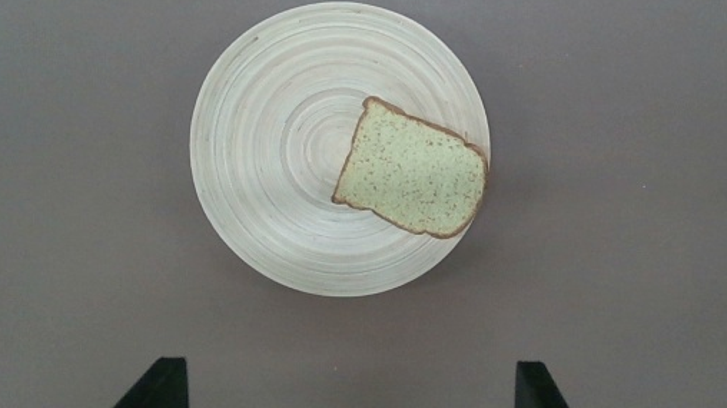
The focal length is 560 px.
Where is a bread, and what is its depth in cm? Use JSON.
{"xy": [411, 171], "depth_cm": 54.9}
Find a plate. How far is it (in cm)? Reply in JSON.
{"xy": [278, 106], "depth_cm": 56.3}
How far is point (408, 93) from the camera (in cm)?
55.7
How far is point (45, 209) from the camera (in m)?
0.60
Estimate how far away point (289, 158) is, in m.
0.58
